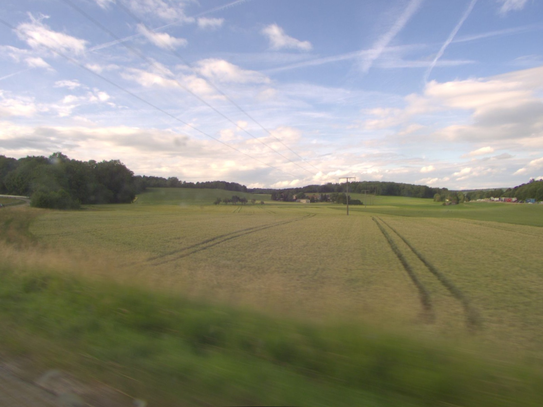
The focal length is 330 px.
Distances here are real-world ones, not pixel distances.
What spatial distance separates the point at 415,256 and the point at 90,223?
5154 centimetres

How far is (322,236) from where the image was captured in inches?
1708

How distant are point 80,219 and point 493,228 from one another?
7949 cm

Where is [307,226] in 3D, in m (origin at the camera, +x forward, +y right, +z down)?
(60.35, 6.41, 4.05)

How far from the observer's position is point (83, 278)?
614 centimetres

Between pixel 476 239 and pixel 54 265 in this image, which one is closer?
pixel 54 265

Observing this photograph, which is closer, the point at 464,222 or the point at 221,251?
the point at 221,251

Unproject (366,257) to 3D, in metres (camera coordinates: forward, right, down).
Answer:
(29.68, 8.37, 4.60)

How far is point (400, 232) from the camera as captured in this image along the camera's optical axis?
51345 mm

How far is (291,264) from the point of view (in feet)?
87.9

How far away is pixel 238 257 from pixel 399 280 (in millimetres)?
13737

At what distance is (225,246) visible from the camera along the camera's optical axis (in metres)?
35.6

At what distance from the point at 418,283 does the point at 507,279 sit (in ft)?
18.7

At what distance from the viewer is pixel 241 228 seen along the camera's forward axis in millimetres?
53345

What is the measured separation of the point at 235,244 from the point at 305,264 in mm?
11792

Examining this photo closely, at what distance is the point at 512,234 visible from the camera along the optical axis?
166 ft

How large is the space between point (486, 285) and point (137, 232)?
4017 centimetres

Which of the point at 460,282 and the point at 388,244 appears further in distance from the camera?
the point at 388,244

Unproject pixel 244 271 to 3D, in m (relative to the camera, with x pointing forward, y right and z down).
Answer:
(24.81, -2.03, 4.93)

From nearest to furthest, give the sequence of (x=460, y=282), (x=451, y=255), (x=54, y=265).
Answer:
(x=54, y=265)
(x=460, y=282)
(x=451, y=255)

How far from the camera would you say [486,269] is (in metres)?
25.6

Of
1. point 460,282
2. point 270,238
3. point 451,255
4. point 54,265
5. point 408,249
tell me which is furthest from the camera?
point 270,238

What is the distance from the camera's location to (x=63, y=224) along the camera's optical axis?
55.0 meters
